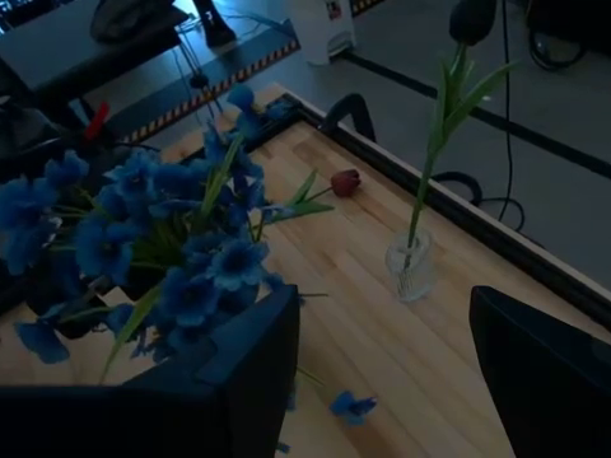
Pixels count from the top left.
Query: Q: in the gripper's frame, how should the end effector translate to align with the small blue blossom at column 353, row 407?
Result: left 7 millimetres, down 274 millimetres
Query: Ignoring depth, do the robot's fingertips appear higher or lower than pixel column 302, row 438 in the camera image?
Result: higher
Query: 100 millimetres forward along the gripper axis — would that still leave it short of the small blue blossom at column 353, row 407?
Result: yes
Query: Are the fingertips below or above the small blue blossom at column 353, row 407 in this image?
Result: above
